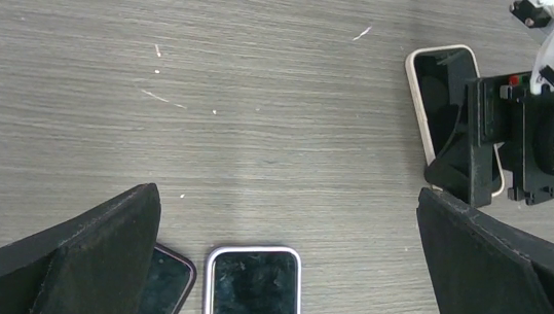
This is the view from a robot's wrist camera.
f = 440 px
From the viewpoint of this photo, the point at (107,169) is 34.5 cm away.
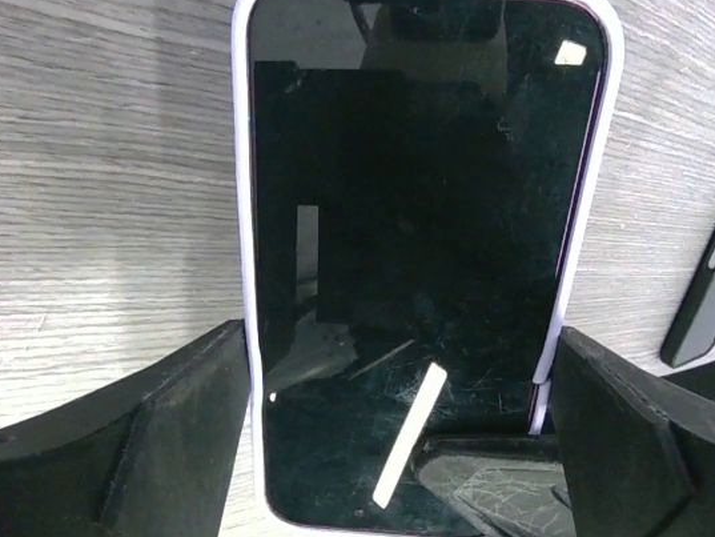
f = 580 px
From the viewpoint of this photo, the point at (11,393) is 17.1 cm away.
